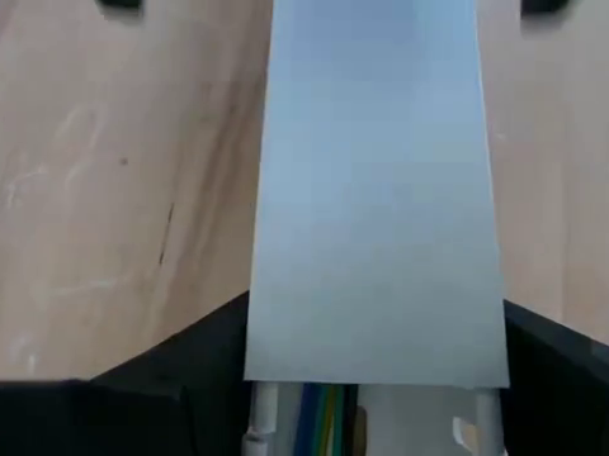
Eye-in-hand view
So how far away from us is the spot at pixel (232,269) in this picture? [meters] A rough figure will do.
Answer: Maybe 0.14 meters.
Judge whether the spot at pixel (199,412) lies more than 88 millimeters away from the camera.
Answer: no
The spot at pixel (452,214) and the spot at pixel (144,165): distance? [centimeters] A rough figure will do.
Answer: About 11 centimeters, straight-line.
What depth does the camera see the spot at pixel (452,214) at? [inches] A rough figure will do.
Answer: Approximately 3 inches.
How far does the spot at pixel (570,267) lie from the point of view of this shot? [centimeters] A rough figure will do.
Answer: Depth: 13 centimeters.
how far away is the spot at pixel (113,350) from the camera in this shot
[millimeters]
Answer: That's 130 millimeters.
